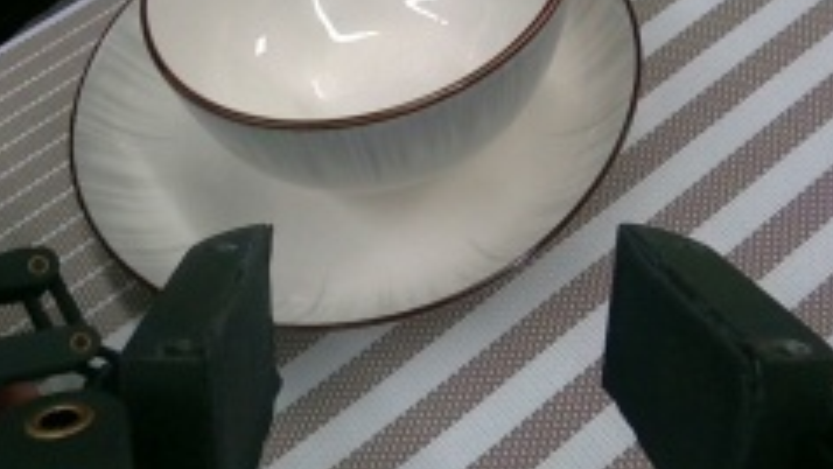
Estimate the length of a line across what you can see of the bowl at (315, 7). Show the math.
Actual size ≈ 11.0 cm
Edge pixels: (141, 7), (561, 7)
Apparent size = 561 - 141 = 420 px
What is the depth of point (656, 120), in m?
0.24
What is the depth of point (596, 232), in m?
0.23
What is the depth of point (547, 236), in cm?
19.4
